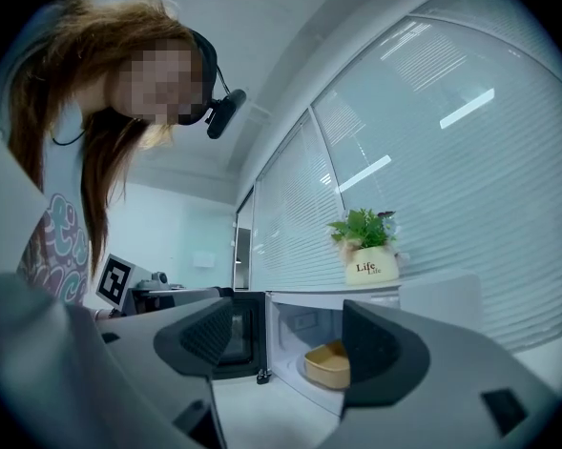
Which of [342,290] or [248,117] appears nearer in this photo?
[342,290]

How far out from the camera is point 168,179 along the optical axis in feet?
6.924

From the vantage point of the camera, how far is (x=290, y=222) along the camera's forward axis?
94.0 cm

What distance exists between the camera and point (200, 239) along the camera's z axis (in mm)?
2030

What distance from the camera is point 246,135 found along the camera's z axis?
2.248 m

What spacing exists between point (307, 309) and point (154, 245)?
7.368ft

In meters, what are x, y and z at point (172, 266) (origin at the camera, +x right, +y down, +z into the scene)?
(-1.508, 0.571, 1.681)

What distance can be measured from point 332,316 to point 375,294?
1.284 ft

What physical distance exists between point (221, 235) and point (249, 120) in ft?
6.260

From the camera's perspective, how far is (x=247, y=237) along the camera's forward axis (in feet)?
7.839

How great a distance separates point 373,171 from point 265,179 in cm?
124.8

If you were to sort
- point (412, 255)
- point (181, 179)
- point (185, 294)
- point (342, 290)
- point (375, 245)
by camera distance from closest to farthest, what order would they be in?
point (185, 294) < point (342, 290) < point (375, 245) < point (412, 255) < point (181, 179)

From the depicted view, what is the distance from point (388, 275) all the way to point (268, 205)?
117.2 cm

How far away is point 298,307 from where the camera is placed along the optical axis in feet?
1.344

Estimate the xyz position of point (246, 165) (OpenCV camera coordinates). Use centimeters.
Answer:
(-61.3, -105.9, 244.6)

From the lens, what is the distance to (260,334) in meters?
0.326

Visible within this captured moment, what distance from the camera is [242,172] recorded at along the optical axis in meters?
2.593

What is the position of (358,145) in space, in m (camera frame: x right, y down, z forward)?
(0.347, -0.360, 0.561)

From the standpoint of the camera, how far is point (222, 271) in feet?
6.584

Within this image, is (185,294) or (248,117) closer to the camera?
(185,294)

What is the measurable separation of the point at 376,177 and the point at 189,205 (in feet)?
8.247

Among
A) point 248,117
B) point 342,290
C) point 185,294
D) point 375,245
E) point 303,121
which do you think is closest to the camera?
point 185,294
